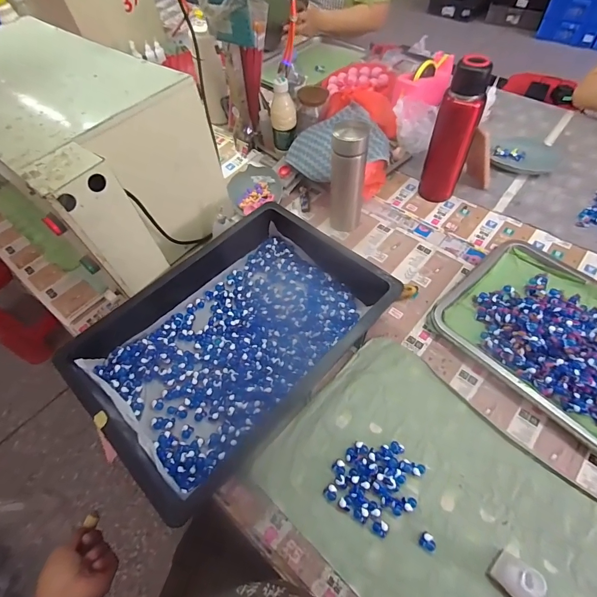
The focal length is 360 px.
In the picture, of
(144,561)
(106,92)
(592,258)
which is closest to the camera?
(106,92)

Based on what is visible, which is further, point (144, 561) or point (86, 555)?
point (144, 561)

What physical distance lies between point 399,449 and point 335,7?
141.1 centimetres

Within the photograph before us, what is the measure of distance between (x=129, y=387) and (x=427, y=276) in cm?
55.8

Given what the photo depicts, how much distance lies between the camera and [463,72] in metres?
0.60

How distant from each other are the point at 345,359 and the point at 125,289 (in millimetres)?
372

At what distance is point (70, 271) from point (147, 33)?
101.4 centimetres

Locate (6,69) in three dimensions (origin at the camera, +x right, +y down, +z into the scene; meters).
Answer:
(-0.488, -0.382, 0.596)

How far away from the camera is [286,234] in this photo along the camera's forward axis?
2.323ft

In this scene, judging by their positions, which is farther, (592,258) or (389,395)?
(592,258)

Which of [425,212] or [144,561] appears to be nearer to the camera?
[425,212]

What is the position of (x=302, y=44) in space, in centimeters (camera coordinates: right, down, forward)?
(1.4, -85.9, 120.9)

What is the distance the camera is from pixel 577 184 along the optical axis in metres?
0.79

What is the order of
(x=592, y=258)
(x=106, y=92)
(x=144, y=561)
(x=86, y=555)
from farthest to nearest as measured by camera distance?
1. (x=144, y=561)
2. (x=592, y=258)
3. (x=106, y=92)
4. (x=86, y=555)

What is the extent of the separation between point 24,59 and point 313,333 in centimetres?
67.9

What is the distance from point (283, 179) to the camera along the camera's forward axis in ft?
2.72

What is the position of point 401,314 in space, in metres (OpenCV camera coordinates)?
(0.185, 0.029, 0.643)

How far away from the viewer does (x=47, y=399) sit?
4.543ft

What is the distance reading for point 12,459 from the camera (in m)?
1.28

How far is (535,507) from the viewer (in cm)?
46.3

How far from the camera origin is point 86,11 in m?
1.11

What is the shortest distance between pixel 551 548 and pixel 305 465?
1.033 feet

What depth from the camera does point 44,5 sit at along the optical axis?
1.18 metres
